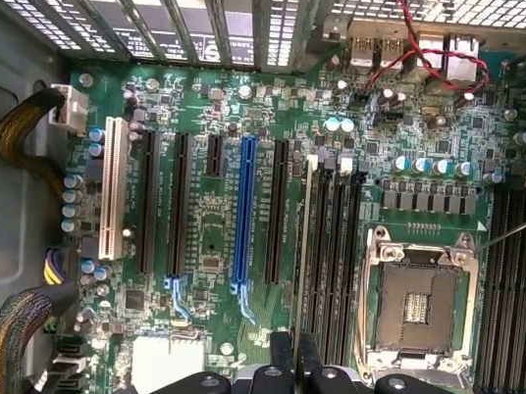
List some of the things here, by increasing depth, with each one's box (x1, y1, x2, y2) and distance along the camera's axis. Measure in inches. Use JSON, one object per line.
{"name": "white expansion slot", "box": [99, 117, 129, 260], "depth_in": 8.9}
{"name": "black expansion slot", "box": [135, 130, 161, 274], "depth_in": 9.2}
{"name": "black expansion slot", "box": [206, 134, 225, 177], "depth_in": 9.2}
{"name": "black memory slot", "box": [167, 133, 192, 277], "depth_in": 9.2}
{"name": "black expansion slot", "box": [265, 139, 289, 284], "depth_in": 9.3}
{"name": "blue expansion slot", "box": [231, 136, 257, 323], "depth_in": 9.4}
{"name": "black memory slot", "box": [335, 172, 366, 366], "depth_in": 9.5}
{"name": "black memory slot", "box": [307, 170, 332, 341], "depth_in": 9.6}
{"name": "black memory slot", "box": [319, 173, 347, 364], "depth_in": 9.7}
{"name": "black memory slot", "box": [476, 186, 508, 389], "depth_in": 9.8}

